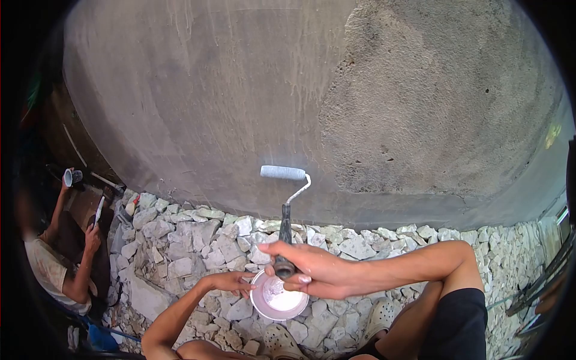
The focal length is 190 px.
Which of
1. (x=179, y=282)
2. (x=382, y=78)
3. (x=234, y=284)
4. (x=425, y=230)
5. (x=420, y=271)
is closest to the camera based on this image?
(x=420, y=271)

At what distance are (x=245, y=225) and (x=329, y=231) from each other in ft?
1.120

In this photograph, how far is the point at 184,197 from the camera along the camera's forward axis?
28.64 inches

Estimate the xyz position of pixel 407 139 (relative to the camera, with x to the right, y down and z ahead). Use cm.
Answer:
(25.7, -10.2, 37.2)

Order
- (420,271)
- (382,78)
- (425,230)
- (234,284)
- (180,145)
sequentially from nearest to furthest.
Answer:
(420,271), (382,78), (234,284), (180,145), (425,230)

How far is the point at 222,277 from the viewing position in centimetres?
40.0

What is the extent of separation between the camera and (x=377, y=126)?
361 millimetres

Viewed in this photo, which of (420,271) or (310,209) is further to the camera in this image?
(310,209)

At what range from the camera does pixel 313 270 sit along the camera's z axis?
0.209 meters

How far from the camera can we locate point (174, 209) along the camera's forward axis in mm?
756

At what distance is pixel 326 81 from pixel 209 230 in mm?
706

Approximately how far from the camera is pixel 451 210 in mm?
593

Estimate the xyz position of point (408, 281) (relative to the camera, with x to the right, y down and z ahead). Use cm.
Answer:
(16.5, 14.8, 21.1)

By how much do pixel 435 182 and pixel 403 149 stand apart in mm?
205

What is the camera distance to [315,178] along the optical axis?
1.726 ft

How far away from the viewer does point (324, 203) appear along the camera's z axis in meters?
0.631

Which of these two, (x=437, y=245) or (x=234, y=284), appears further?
(x=234, y=284)

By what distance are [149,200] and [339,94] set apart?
988 millimetres

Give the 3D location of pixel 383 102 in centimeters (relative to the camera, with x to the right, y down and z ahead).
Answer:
(17.0, -15.9, 31.4)

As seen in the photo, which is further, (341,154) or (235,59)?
(341,154)

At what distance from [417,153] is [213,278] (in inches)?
23.80

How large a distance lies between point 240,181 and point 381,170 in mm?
428

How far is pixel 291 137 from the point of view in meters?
0.420
